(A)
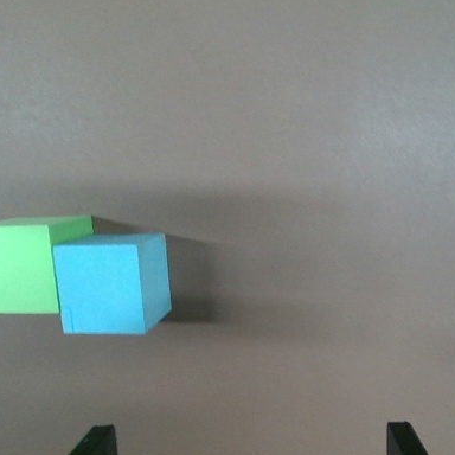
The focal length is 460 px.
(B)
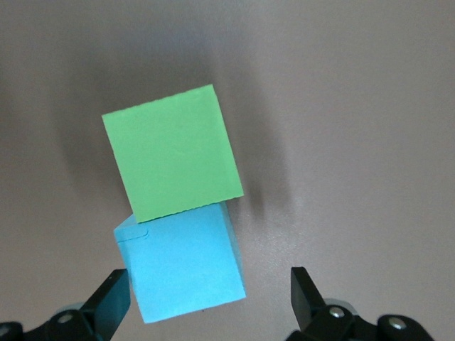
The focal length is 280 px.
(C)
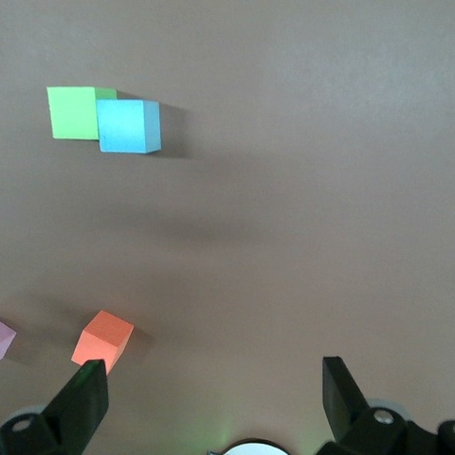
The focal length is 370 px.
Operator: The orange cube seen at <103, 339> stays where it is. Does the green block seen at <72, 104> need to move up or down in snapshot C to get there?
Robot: Down.
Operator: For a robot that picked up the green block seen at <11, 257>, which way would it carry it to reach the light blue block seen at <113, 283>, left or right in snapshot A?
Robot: Right.
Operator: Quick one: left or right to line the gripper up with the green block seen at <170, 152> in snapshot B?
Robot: Left.
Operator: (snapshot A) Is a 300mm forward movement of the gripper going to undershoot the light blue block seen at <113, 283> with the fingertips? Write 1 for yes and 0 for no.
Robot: 0
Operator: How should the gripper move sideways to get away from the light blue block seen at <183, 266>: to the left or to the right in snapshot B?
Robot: Right.
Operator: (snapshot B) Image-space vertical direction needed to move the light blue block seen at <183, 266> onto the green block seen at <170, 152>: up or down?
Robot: Up.
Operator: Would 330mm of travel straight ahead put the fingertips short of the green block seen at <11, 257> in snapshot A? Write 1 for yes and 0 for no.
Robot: 0
